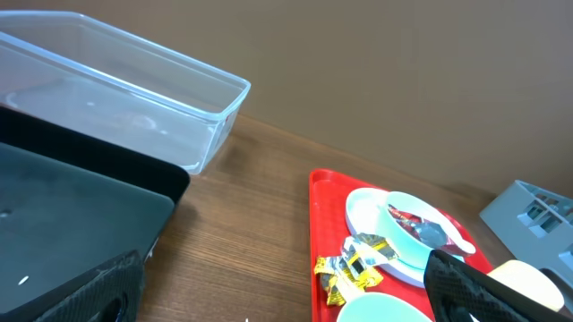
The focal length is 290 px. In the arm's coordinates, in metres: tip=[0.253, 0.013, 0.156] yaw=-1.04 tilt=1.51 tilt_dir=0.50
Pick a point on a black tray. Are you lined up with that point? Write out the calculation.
Black tray: at (72, 215)
Where the gripper would land if lowered vertically: below the image
Error right in the image ≈ -0.151 m
Error up in the image ≈ 0.144 m
Image right, in the arm's axes = (cos(yaw), sin(yaw)) = (cos(-1.04), sin(-1.04)) = (0.506, -0.862)
Image up, in the arm's axes = (-sin(yaw), cos(yaw)) = (0.862, 0.506)
Move = error right · image right + error up · image up = -0.151 · (0.506, -0.862) + 0.144 · (0.862, 0.506) = (0.048, 0.203) m
Target = tip + move = (0.253, 0.013) + (0.048, 0.203) = (0.301, 0.216) m
Length of the move = √(0.048² + 0.203²) = 0.209 m
Lined up (within 0.02 m)? 0.209 ≥ 0.02, so no
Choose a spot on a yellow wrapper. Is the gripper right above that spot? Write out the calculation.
Yellow wrapper: at (353, 263)
Where the gripper would land if lowered vertically: below the image
Error right in the image ≈ 0.126 m
Error up in the image ≈ 0.145 m
Image right, in the arm's axes = (cos(yaw), sin(yaw)) = (cos(-1.04), sin(-1.04)) = (0.506, -0.862)
Image up, in the arm's axes = (-sin(yaw), cos(yaw)) = (0.862, 0.506)
Move = error right · image right + error up · image up = 0.126 · (0.506, -0.862) + 0.145 · (0.862, 0.506) = (0.189, -0.035) m
Target = tip + move = (0.253, 0.013) + (0.189, -0.035) = (0.442, -0.022) m
Length of the move = √(0.189² + (-0.035)²) = 0.192 m
Lined up (within 0.02 m)? 0.192 ≥ 0.02, so no
